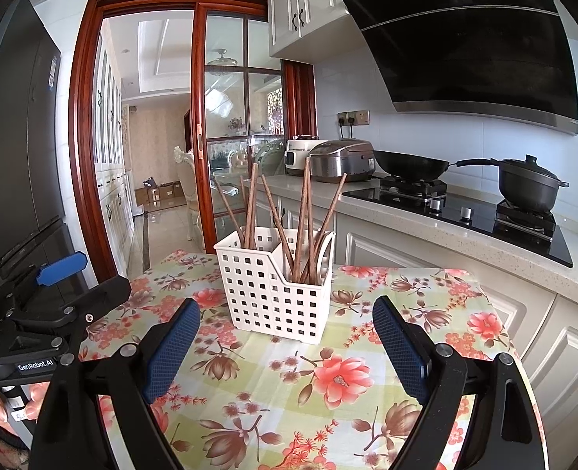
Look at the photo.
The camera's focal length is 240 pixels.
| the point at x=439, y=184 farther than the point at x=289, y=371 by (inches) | 19 |
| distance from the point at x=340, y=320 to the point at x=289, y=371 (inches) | 5 |
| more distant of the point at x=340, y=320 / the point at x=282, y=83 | point at x=282, y=83 |
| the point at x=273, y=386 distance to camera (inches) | 10 |
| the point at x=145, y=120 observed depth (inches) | 177 |
